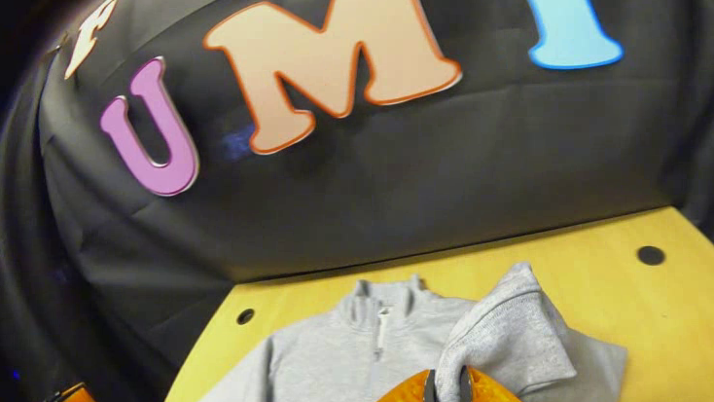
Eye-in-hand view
> What depth does the camera see the surface at (x=606, y=114) at? Roughly is fine. Tell me briefly.
It's 40 cm away.
> Could you estimate how far the surface at (x=430, y=245) is from the camera? Roughly is fine. Tell me briefly.
Roughly 58 cm.
> For this image, determine the depth of the surface at (x=349, y=122). Roughly is fine. Tell me briefly.
It's 52 cm away.
> What distance is the surface at (x=586, y=87) from the camera at? Roughly is fine. Tell me briefly.
It's 40 cm away.
> depth from camera for the surface at (x=584, y=61)
Roughly is fine. Tell me briefly.
Roughly 38 cm from the viewpoint.
> Camera distance of the surface at (x=640, y=169)? Roughly is fine. Tell me briefly.
It's roughly 41 cm from the lens.
> Could you work out the distance between the surface at (x=586, y=87) and the surface at (x=468, y=76)? Roughly is fine. Tell me briefly.
Around 21 cm, point to point.
> The surface at (x=468, y=76) — depth? Roughly is fine. Tell me briefly.
Close to 45 cm.
